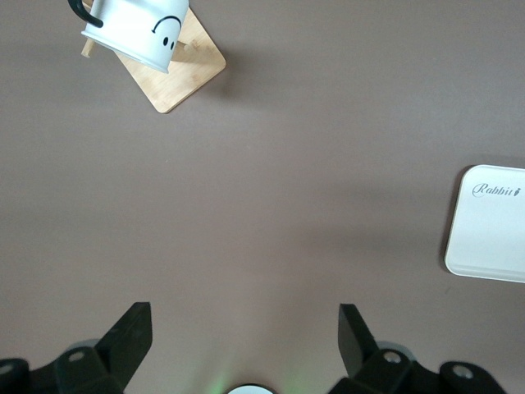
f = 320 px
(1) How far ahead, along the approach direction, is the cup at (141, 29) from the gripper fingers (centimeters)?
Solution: Roughly 17 centimeters.
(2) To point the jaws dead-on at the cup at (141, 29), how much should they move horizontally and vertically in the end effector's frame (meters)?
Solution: Left 0.11 meters, then up 0.22 meters.
